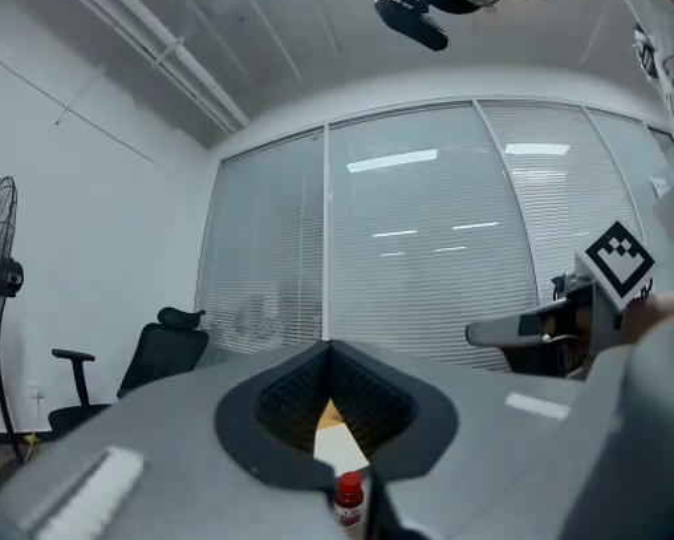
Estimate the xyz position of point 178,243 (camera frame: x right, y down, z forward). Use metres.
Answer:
(-1.289, -0.189, 1.361)

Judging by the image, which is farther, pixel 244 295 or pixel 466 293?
pixel 244 295

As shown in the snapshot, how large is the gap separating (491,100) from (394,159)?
0.964m

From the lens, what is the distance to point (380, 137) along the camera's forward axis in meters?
1.167

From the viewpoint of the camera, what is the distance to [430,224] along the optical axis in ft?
3.285

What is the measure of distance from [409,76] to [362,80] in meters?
0.402

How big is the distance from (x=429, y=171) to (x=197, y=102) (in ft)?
6.614

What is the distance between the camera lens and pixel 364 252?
1087mm

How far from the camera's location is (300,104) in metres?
1.429

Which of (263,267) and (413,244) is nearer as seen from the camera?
(413,244)

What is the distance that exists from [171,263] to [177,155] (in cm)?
98.7

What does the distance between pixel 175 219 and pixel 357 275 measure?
1.527 metres

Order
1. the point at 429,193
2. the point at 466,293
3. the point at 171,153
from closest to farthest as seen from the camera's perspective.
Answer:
the point at 466,293
the point at 429,193
the point at 171,153

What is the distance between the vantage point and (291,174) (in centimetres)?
132.4

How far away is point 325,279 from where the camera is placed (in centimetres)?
109.4

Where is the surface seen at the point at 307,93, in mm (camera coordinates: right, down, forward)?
(-273, -1632, 1436)

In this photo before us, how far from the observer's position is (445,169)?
1.012 meters

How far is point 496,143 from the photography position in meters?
0.920

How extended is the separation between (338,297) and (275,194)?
0.864 meters

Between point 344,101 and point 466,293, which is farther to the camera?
point 344,101

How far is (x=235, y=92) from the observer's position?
170.3 cm

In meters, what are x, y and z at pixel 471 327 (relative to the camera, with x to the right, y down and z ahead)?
(0.137, 0.061, 0.182)

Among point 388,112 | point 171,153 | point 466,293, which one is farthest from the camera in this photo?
point 171,153
